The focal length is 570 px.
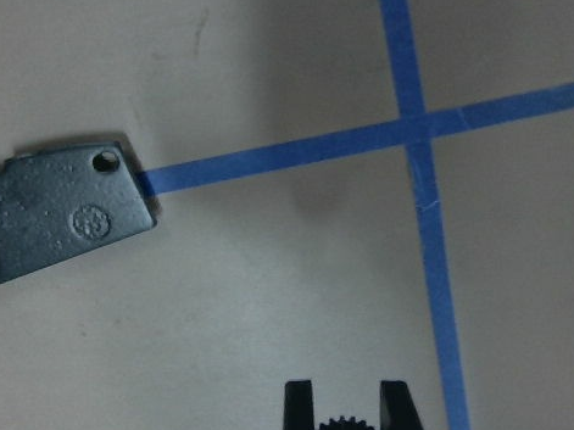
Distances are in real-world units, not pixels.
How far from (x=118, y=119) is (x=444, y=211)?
130 millimetres

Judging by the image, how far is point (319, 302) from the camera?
235 mm

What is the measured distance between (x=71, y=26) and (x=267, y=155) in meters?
0.08

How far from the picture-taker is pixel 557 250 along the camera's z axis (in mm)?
234

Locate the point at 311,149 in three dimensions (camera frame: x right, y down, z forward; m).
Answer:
(0.009, -0.025, 0.215)

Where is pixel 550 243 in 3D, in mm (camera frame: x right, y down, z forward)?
(110, 12, 233)

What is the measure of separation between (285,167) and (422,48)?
6.7 centimetres

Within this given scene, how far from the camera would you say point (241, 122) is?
211 mm

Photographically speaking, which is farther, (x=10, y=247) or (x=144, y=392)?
(x=144, y=392)

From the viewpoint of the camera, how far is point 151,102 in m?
0.21

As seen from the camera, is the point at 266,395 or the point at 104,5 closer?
the point at 104,5

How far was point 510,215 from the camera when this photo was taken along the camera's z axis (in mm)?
228

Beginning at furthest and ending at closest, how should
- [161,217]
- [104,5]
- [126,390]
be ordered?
1. [126,390]
2. [161,217]
3. [104,5]

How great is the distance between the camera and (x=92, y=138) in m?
0.21

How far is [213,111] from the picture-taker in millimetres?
209

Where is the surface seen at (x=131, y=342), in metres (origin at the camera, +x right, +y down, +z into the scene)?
(-0.065, 0.053, 0.236)

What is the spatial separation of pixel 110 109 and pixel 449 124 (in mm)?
126

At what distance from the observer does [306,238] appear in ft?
0.74

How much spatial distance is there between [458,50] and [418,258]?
8.3 centimetres

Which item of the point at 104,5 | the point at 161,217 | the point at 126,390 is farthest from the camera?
the point at 126,390

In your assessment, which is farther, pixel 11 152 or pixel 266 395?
pixel 266 395

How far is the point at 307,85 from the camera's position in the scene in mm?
208

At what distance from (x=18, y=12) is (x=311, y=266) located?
0.14m
